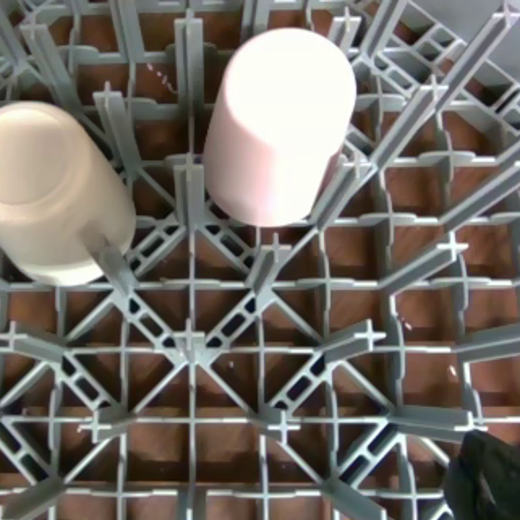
- Turning the camera which way, right or left, would fail to move the white cup near (42, 185) toward the centre of the frame?
- Right
- Which gripper side, left or right, should face away from the pink cup near (282, 110) for a sideways push, as the camera sees it?
- Left
- If you scanned the image starting at its left edge, which would you reach last, the pink cup near (282, 110) or the white cup near (42, 185)?
- The pink cup
